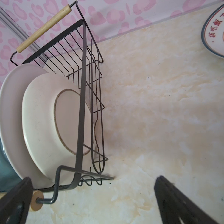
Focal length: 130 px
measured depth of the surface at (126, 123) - 340 millimeters
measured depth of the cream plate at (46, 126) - 182 millimeters
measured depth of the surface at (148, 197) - 254 millimeters
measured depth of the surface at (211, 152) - 251 millimeters
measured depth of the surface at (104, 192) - 286 millimeters
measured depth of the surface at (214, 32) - 341 millimeters
